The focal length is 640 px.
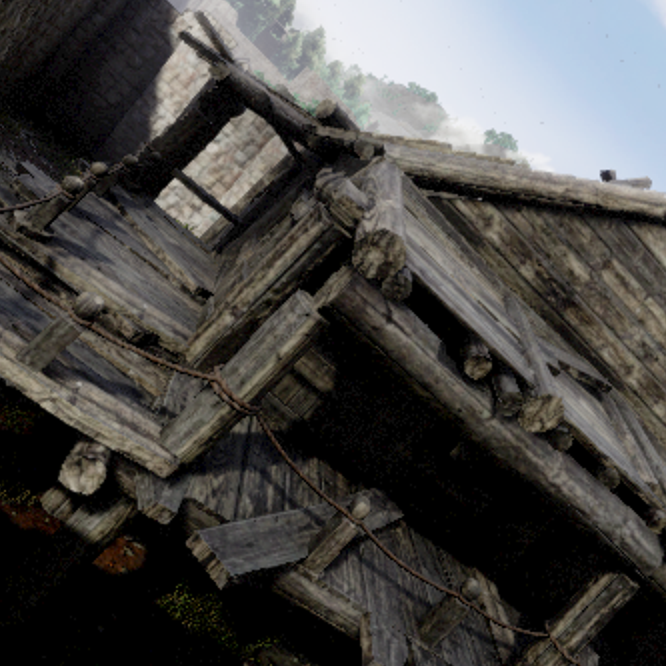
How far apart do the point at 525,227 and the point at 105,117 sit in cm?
1928

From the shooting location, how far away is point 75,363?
5851mm

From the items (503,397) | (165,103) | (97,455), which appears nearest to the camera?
(97,455)

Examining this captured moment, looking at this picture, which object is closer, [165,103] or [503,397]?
[503,397]

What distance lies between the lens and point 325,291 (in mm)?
5595

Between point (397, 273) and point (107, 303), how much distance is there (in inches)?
131

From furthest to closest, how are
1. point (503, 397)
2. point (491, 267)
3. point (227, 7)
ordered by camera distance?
point (227, 7), point (491, 267), point (503, 397)

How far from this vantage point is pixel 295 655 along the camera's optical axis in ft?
27.6

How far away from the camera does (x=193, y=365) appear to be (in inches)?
284

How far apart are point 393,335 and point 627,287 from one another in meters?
4.42

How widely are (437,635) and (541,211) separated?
506 centimetres

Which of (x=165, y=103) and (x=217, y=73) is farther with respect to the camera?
(x=165, y=103)

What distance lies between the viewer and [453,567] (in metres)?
8.16

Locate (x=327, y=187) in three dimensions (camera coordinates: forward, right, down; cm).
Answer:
(811, -3, -182)

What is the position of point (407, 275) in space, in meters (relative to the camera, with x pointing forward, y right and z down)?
(5.37, 0.65, -0.48)

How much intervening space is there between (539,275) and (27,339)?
5798mm

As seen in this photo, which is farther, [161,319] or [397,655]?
[161,319]

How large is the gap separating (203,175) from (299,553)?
20.9m

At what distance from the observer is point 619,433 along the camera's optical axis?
7.34 meters

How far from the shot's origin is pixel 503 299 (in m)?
7.69

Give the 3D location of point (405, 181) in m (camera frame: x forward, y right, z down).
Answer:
(7.26, 0.85, -1.72)

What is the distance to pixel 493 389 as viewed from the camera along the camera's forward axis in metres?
5.89

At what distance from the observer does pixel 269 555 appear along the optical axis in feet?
17.7
